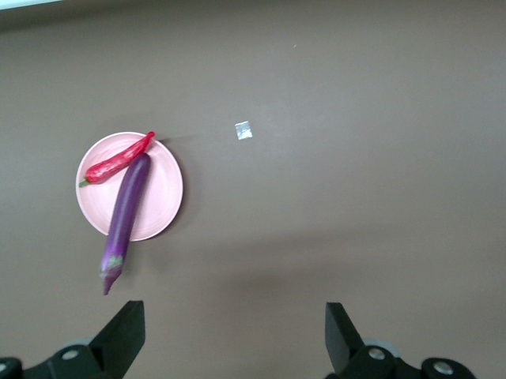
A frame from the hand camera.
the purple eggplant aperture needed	1.4 in
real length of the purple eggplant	9.8 in
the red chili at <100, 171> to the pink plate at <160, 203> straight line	4.8 in
